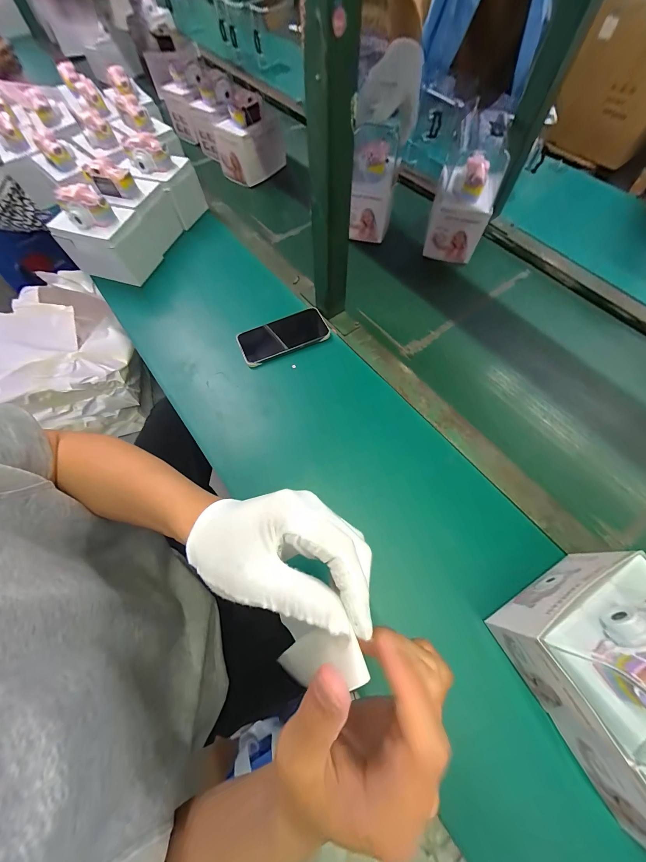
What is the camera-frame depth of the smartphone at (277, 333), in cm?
53.6
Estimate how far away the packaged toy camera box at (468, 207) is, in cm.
58.2
